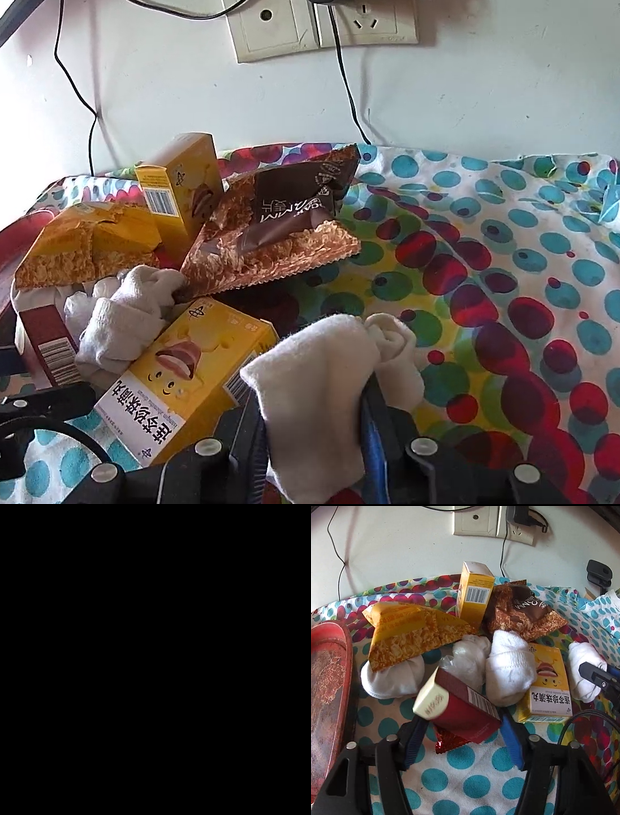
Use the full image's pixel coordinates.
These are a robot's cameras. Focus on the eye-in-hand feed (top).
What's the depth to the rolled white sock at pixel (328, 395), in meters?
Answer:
I'd say 0.101 m.
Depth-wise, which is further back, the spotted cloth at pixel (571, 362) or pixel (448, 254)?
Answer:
Probably pixel (448, 254).
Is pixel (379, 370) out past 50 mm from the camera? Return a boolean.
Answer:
true
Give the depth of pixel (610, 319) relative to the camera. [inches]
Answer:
Looks like 5.7 in.
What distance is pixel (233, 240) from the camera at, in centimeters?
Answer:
Maybe 19.1 cm.
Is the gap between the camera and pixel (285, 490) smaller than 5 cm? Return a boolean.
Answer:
false
